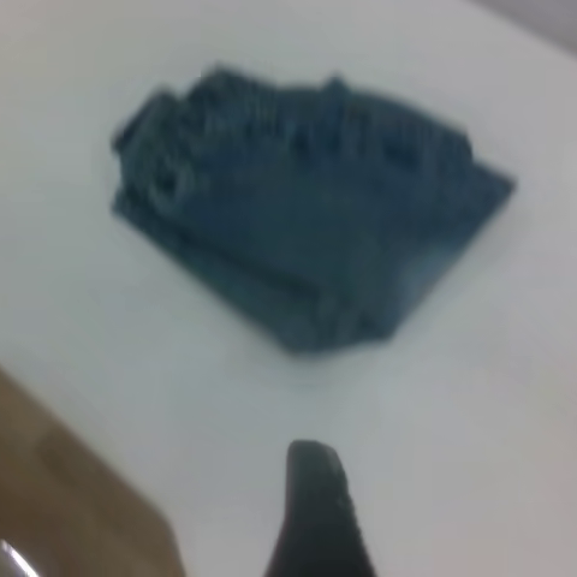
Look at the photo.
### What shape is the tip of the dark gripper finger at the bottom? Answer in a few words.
Narrow with a rounded end

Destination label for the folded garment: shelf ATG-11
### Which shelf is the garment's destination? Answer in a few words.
Shelf ATG-11

### Judging by the image, how wide do you think the pants at (309, 215) is?
0.264 m

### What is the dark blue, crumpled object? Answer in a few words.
A folded piece of fabric, maybe denim

### Let me know the depth of the pants at (309, 215).
0.586 m

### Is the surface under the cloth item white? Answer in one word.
Yes

